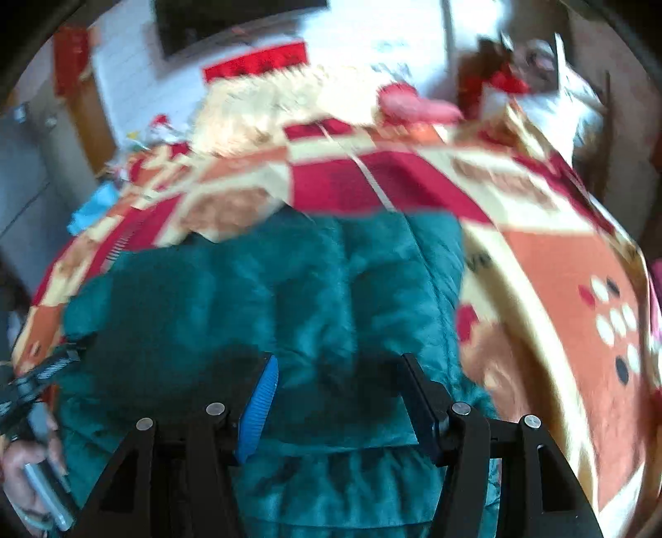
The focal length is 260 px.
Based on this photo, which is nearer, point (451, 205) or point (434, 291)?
point (434, 291)

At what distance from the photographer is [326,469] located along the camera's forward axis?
115 mm

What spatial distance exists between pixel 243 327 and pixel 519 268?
0.267 metres

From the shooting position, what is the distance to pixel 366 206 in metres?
0.327

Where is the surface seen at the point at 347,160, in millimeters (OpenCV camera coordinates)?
(28, -262, 455)

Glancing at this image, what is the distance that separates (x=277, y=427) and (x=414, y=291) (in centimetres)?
10.9

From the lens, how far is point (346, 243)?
6.75 inches

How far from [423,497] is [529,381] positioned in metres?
0.123

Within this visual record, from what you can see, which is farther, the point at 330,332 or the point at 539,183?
the point at 539,183

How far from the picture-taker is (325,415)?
120mm

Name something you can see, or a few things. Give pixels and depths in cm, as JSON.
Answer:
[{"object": "jacket", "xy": [289, 290], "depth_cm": 15.3}]

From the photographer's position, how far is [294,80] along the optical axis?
0.732m

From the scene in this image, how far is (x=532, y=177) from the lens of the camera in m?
0.367

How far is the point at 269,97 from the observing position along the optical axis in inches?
28.83

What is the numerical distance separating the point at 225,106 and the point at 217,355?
1001mm

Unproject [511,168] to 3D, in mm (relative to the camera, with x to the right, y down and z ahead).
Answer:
(376, -264, 391)

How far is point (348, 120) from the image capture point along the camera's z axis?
0.763 m

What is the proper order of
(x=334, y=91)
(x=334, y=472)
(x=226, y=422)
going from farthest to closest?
(x=334, y=91) > (x=334, y=472) > (x=226, y=422)
